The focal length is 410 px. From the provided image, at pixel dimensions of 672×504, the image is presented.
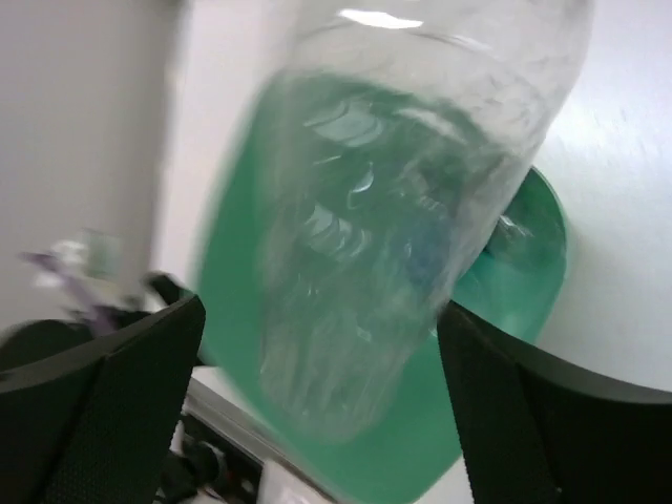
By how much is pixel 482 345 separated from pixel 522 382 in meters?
0.02

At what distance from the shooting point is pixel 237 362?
29.1cm

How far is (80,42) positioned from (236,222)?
58.6 cm

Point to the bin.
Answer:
[394, 452]

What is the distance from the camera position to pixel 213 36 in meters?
0.67

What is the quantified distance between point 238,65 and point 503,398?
2.201ft

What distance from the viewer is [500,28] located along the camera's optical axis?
1.354ft

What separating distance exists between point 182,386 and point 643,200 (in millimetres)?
403

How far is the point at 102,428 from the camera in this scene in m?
0.09

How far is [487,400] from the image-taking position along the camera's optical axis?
10.1 cm

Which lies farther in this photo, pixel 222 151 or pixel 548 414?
pixel 222 151

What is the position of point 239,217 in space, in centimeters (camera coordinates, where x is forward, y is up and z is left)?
(28.9, 2.8, 6.8)

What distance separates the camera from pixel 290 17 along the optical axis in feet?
1.91

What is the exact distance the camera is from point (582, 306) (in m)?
0.39

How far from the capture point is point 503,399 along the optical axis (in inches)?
3.60

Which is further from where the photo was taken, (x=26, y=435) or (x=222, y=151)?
(x=222, y=151)

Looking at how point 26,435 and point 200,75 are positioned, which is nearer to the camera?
point 26,435

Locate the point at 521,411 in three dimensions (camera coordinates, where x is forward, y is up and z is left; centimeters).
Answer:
(8.3, -3.1, -3.7)
